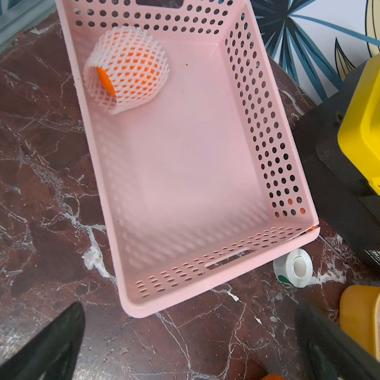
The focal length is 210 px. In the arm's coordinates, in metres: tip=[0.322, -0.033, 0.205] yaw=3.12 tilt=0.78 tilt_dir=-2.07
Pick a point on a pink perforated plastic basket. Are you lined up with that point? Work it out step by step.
Pink perforated plastic basket: at (215, 279)
Going straight down, the gripper lands at: (127, 264)
Gap right in the image ≈ 0.075 m
Gap up in the image ≈ -0.010 m
Image right, in the arm's axes = (cos(yaw), sin(yaw)) = (cos(3.12), sin(3.12)) = (-1.000, 0.022)
Image up, in the arm's axes = (-sin(yaw), cos(yaw)) = (-0.022, -1.000)
Move = gap right × image right + gap up × image up = 0.075 × (-1.000, 0.022) + (-0.010) × (-0.022, -1.000) = (-0.075, 0.012) m
Goal = tip + move = (0.322, -0.033) + (-0.075, 0.012) = (0.247, -0.021) m
Length of the move = √((-0.075)² + 0.012²) = 0.076 m
Lined up (within 0.02 m)? 0.076 ≥ 0.02, so no
